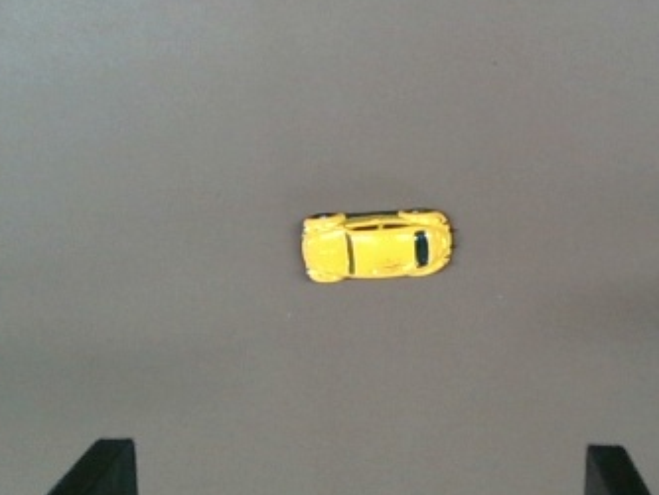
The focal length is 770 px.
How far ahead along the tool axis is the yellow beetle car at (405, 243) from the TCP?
14.1 in
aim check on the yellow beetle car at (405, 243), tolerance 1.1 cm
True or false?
False
